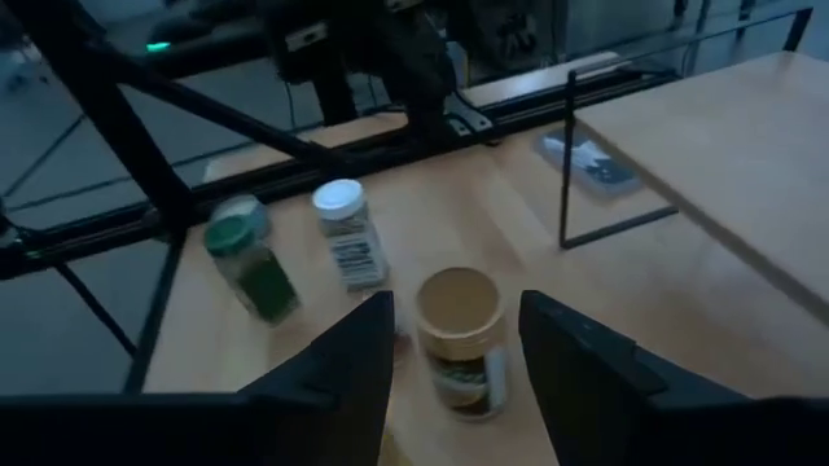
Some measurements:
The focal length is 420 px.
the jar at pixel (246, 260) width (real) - 4.6 centimeters
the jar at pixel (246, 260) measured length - 11.3 centimeters
